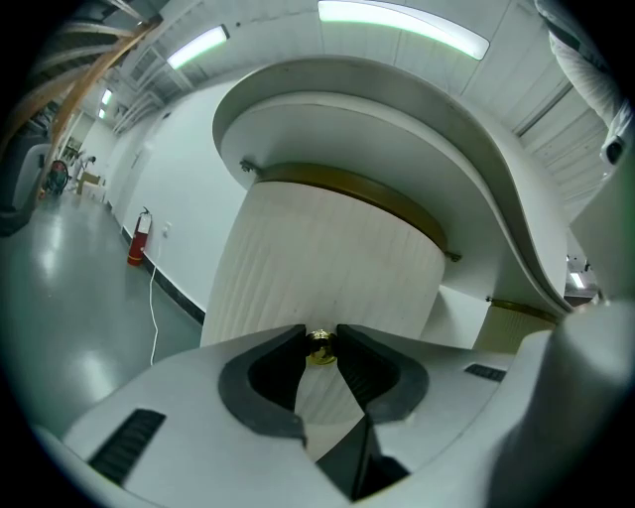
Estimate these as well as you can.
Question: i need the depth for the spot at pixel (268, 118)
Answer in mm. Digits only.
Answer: 93

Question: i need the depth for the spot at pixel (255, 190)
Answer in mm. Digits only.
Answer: 153

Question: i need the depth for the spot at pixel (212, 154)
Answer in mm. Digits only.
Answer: 800

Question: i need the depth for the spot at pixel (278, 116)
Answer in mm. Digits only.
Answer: 89

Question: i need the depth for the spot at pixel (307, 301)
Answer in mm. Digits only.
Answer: 111

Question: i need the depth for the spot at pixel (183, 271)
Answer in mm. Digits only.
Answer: 738

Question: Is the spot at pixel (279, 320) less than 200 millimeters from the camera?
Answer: yes

